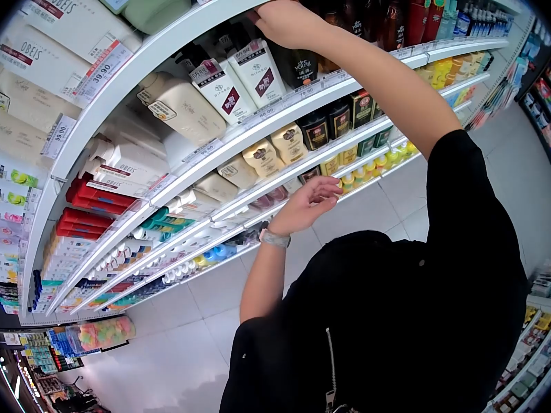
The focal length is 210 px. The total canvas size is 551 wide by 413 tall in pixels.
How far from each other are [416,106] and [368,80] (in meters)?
0.07

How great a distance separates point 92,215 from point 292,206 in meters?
0.54

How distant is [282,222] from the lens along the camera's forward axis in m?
0.41

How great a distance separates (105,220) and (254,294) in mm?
478

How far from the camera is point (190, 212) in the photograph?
0.70 m

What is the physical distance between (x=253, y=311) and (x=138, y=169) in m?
0.40

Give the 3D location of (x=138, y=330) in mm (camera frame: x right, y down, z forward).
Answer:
(-1427, 1280, 1575)

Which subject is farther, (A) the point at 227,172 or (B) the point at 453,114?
(A) the point at 227,172

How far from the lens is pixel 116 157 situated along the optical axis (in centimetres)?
32.6

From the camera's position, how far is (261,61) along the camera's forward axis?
0.31 metres

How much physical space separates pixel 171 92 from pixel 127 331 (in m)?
2.34

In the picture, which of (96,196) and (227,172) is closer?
(96,196)

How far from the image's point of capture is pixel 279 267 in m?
0.43

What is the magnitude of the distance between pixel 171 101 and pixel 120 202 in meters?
0.31

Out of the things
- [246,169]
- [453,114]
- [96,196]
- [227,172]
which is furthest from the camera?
[246,169]

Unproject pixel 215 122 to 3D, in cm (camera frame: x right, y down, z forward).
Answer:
(-12.9, -18.0, 41.6)

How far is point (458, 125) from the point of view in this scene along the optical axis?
188 mm

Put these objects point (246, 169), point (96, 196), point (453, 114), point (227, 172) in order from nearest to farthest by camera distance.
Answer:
point (453, 114) < point (96, 196) < point (227, 172) < point (246, 169)

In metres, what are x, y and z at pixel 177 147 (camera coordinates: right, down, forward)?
(-0.265, -0.160, 0.515)

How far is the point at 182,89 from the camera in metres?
0.31

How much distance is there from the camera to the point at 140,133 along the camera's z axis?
44.8 centimetres

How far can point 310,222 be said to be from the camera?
1.317 ft
